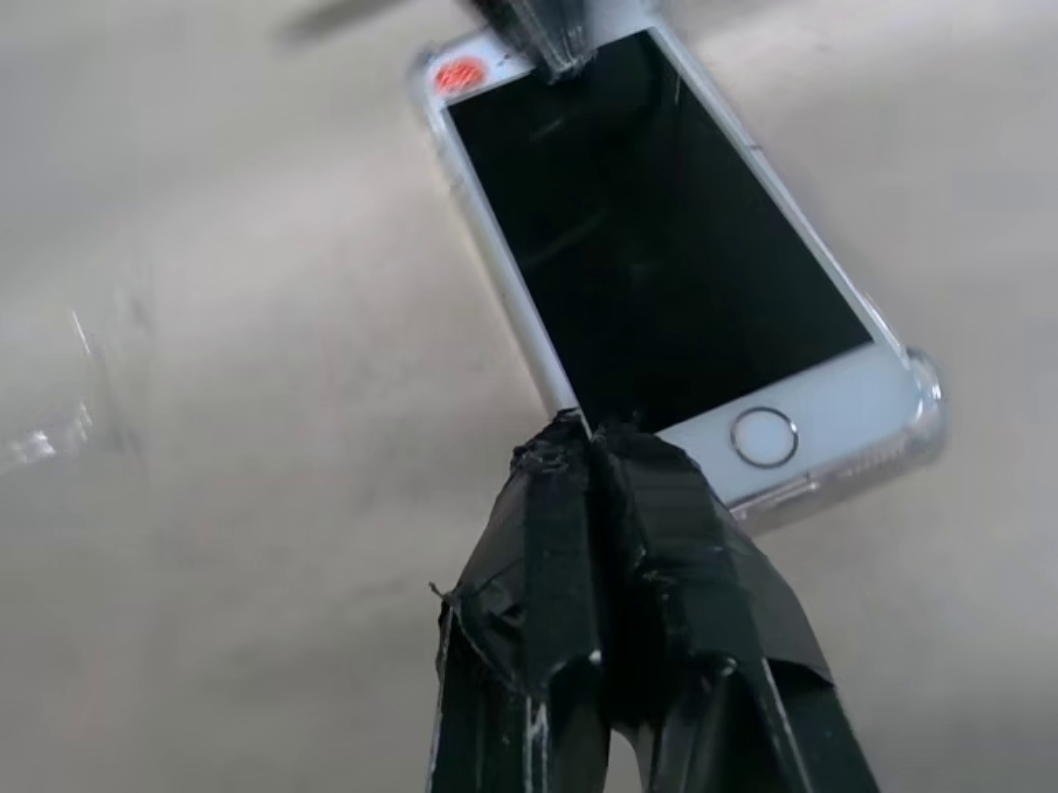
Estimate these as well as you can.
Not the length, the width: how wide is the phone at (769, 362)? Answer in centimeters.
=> approximately 5.8 cm
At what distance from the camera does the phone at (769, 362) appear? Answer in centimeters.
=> approximately 10.6 cm
